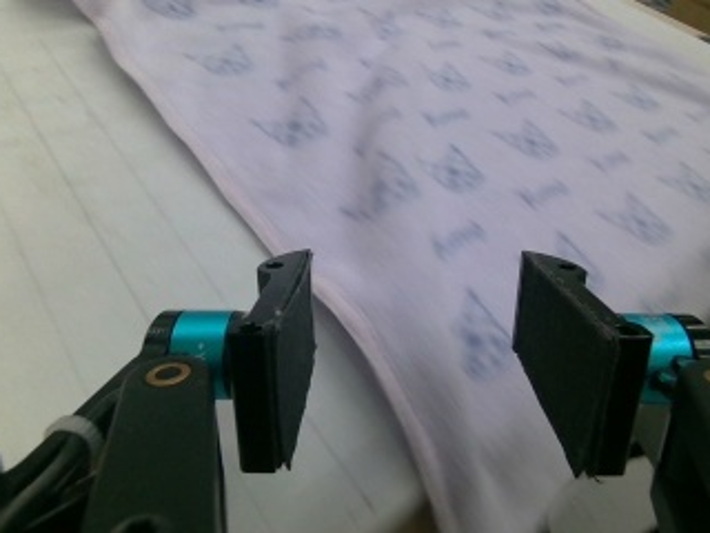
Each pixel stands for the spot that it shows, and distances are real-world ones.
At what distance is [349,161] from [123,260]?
3.57 inches

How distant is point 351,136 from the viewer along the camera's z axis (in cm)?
20.2

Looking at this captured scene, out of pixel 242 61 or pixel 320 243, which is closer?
pixel 320 243

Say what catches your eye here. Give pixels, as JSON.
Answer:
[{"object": "cloth", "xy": [518, 143]}]

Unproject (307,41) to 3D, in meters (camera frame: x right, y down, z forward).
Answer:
(-0.025, -0.120, 0.257)

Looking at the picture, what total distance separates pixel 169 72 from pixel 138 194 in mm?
81

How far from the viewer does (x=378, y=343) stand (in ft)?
0.441

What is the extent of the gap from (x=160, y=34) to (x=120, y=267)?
0.153m

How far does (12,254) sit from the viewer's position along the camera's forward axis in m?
0.140

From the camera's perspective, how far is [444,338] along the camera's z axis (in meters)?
0.133

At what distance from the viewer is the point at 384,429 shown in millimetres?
123

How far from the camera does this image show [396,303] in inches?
5.56

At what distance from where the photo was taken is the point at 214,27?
25.2 centimetres

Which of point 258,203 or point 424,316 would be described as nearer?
point 424,316

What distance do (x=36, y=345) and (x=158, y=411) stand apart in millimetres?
82

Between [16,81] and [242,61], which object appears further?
[242,61]

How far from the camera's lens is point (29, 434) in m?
0.109

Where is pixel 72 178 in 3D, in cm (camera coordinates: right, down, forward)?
(-9.5, -3.0, 16.4)
